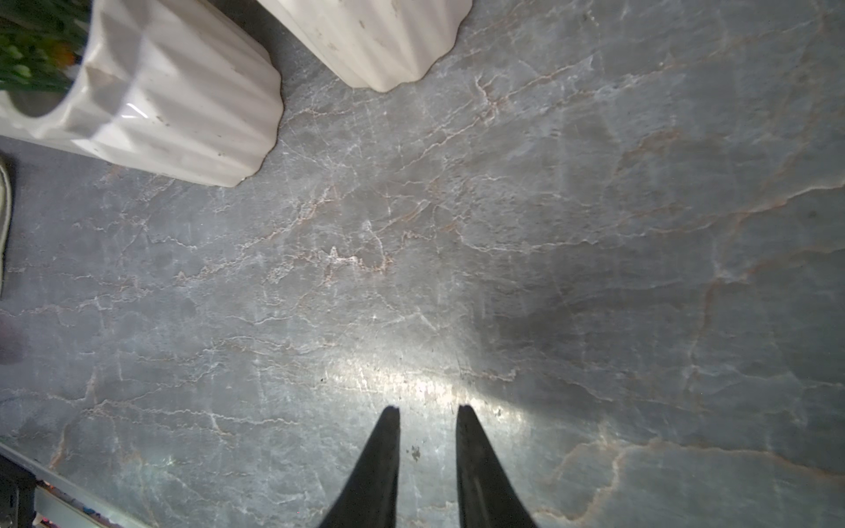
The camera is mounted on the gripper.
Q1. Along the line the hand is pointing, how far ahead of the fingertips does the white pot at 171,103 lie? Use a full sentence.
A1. The approach-axis offset between the TCP and the white pot at 171,103 is 8.1 centimetres.

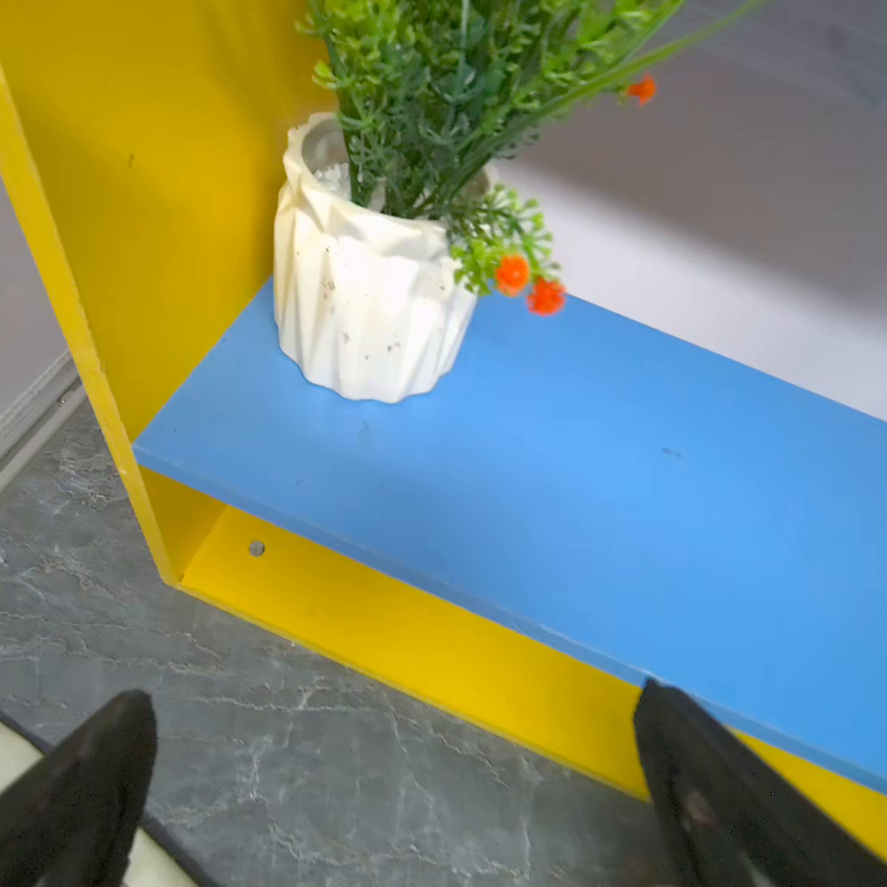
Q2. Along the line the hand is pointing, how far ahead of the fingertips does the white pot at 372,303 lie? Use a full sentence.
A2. The approach-axis offset between the TCP and the white pot at 372,303 is 12.6 centimetres.

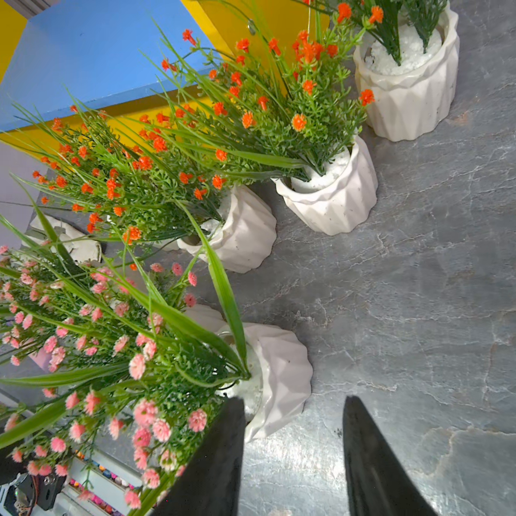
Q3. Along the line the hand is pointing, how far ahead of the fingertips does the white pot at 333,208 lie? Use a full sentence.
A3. The approach-axis offset between the TCP and the white pot at 333,208 is 18.3 centimetres.

